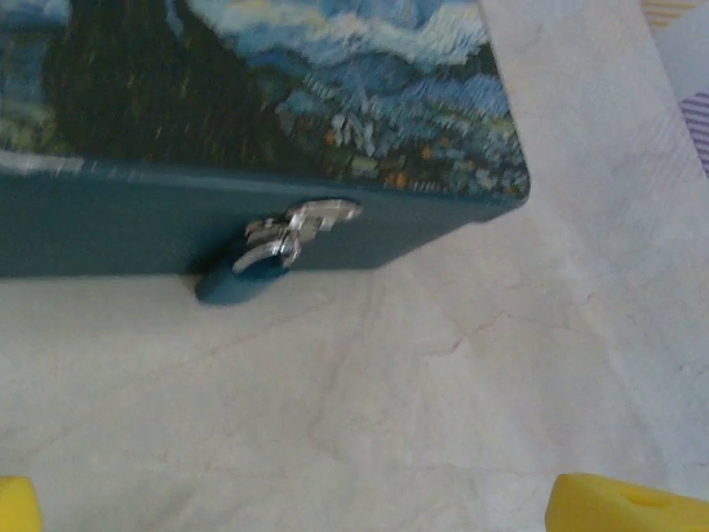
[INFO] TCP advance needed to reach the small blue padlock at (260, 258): 8.1 cm
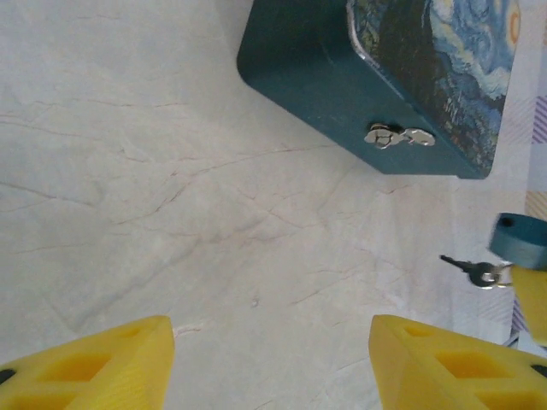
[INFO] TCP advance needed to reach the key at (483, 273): 6.8 cm
